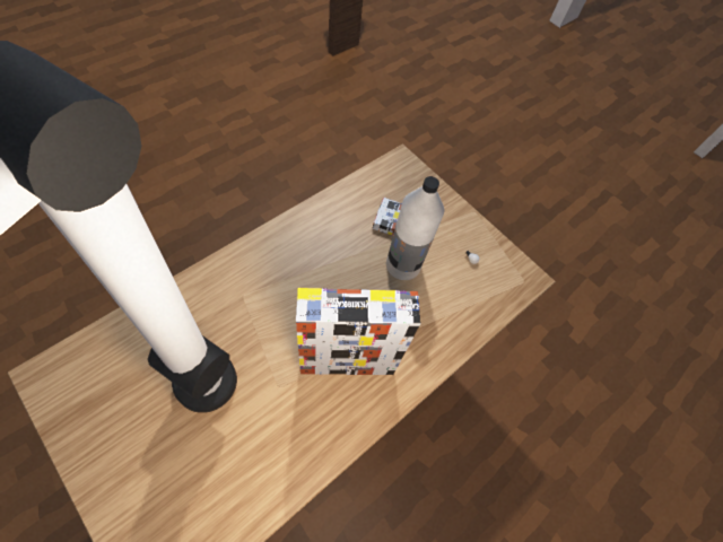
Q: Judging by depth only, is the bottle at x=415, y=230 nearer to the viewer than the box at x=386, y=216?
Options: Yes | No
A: Yes
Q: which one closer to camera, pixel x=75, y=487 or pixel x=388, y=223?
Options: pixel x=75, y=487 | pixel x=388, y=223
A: pixel x=75, y=487
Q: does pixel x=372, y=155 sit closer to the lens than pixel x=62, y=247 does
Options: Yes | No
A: No
